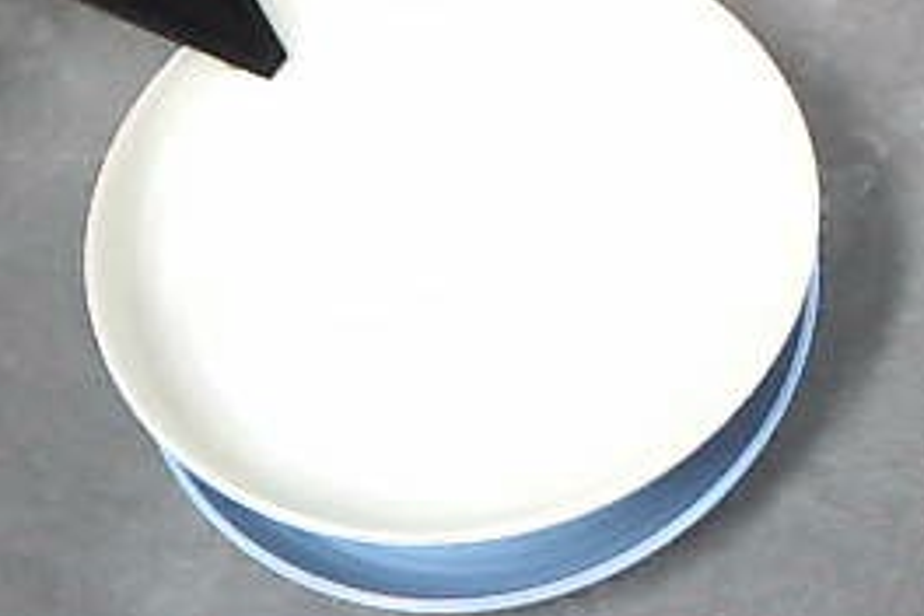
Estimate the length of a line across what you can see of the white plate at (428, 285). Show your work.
Real span ~ 20.3 cm
Edges: (89, 234), (817, 234)
Apparent span = 817 - 89 = 728 px
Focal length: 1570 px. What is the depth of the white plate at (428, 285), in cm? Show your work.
Depth = focal length * real span / apparent span = 1570 * 20.3 / 728 = 43.8 cm
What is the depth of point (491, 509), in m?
0.401
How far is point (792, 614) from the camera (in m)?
0.404
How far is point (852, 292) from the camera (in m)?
0.450
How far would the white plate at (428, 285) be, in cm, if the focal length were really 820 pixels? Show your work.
Depth = focal length * real span / apparent span = 820 * 20.3 / 728 = 22.9 cm
